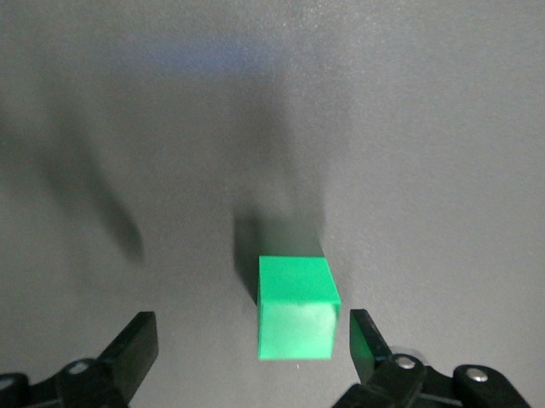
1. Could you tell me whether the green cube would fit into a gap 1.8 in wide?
Yes.
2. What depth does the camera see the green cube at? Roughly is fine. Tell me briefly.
6 in, roughly.
